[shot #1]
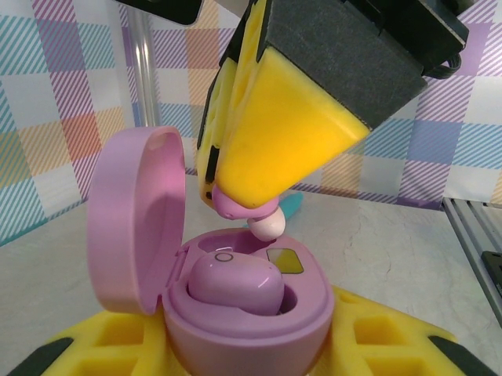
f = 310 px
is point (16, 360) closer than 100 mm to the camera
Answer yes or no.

No.

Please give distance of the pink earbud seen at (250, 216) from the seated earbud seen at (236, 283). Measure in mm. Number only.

33

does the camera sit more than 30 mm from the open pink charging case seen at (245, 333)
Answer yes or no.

Yes.

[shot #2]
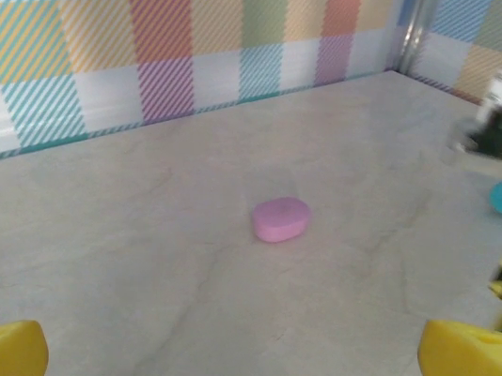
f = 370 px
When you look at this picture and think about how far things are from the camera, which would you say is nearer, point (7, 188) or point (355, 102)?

point (7, 188)

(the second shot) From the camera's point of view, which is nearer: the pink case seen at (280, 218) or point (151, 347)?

point (151, 347)

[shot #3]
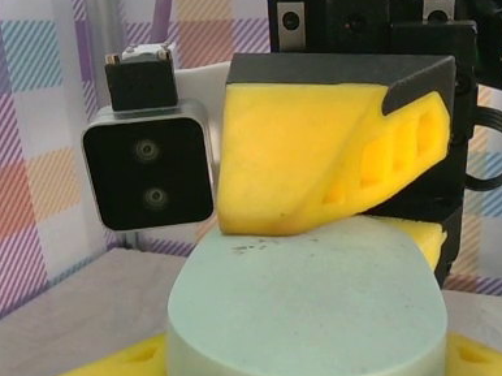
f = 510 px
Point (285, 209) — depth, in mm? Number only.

90

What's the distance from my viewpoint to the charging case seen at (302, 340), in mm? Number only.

60

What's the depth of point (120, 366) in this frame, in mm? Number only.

77

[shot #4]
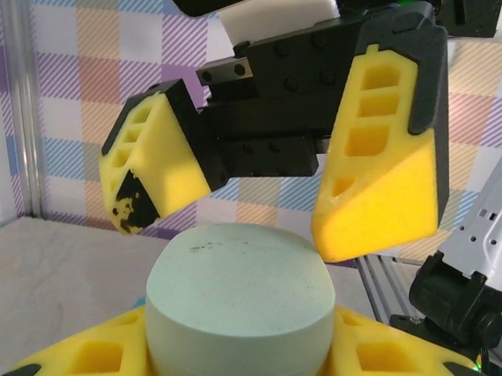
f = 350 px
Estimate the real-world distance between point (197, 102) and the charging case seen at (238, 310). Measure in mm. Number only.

672

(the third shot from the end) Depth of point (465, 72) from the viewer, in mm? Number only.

771

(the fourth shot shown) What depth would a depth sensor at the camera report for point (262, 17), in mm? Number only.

152

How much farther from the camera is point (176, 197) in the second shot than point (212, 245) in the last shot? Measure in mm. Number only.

328

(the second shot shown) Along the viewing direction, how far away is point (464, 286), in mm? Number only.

342

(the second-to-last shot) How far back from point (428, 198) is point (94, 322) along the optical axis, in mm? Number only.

465

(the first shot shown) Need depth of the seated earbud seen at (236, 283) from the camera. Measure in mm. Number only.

62

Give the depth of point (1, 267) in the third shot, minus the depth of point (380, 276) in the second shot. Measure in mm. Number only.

335

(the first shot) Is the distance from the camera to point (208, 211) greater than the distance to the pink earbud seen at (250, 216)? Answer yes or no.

Yes.

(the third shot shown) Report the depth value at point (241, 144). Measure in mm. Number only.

98

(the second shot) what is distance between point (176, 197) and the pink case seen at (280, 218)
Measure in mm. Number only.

125

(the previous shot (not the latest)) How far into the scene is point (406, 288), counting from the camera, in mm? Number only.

71

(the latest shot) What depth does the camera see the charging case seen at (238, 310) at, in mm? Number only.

59

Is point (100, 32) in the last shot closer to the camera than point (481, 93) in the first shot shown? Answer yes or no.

No.

